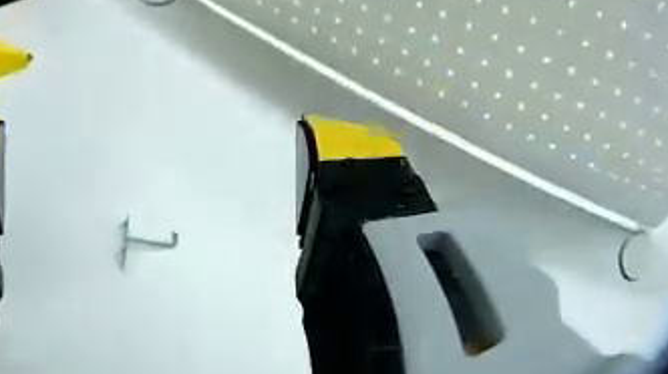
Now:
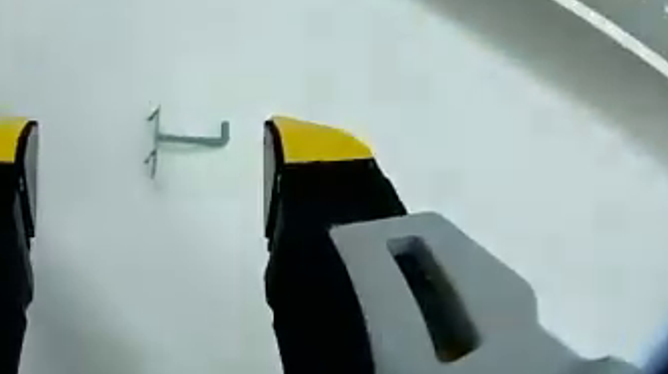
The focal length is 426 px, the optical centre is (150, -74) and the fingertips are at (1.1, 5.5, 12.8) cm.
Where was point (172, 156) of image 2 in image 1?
[137, 253]
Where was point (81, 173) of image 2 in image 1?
[65, 262]
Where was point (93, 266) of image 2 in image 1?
[73, 328]
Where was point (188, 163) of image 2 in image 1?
[149, 258]
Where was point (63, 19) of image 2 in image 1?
[51, 145]
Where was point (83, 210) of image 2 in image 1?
[67, 288]
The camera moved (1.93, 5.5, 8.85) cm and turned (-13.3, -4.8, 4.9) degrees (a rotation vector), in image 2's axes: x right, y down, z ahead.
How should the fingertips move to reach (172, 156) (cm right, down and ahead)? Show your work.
Match in image 1: (137, 253)
Lens distortion: too large to triangulate
Depth by eye ≈ 21.0 cm
Right of the camera ≈ 1.2 cm
Down from the camera ≈ 12.7 cm
Offset = (right, down, depth) - fingertips = (1.2, 12.7, 21.0) - (1.1, 5.5, 12.8) = (0.1, 7.2, 8.2) cm
Between the fingers? no
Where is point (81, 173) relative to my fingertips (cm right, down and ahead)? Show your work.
Match in image 1: (65, 262)
Lens distortion: too large to triangulate
Depth by eye ≈ 20.9 cm
Right of the camera ≈ -3.9 cm
Down from the camera ≈ 14.0 cm
Offset = (right, down, depth) - fingertips = (-3.9, 14.0, 20.9) - (1.1, 5.5, 12.8) = (-5.0, 8.5, 8.1) cm
Between the fingers? no
